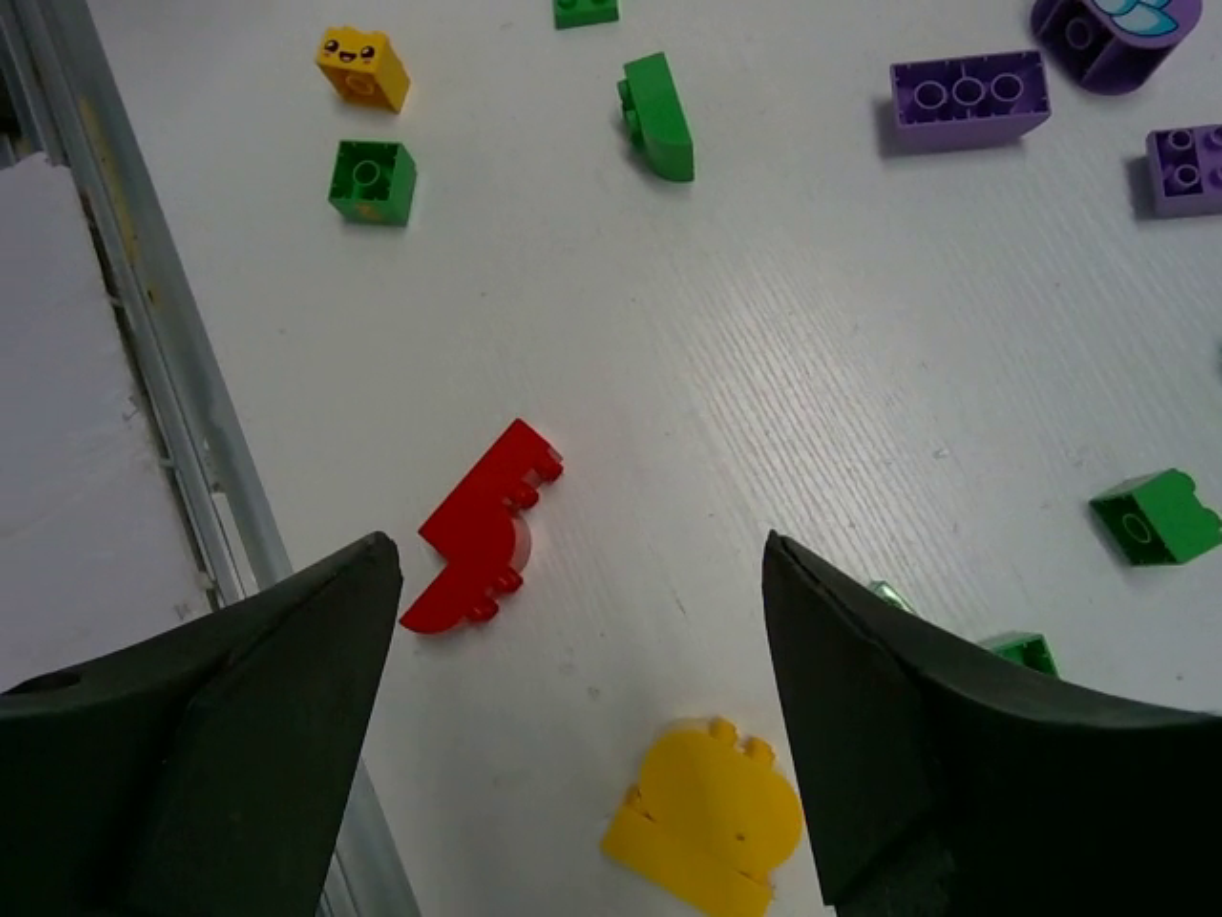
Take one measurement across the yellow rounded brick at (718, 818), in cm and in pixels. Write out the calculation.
True size ≈ 6.1 cm
Edges: (638, 776), (788, 855)
Apparent size = √((788 - 638)² + (855 - 776)²) = 170 px
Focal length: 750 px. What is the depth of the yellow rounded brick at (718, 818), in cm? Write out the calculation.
Distance = focal length · true size / apparent size = 750 · 6.1 / 170 = 26.9 cm
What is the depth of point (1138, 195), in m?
0.326
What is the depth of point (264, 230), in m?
0.378
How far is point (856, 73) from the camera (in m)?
0.351
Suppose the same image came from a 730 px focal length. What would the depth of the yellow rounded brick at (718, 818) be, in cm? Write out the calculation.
Distance = focal length · true size / apparent size = 730 · 6.1 / 170 = 26.2 cm
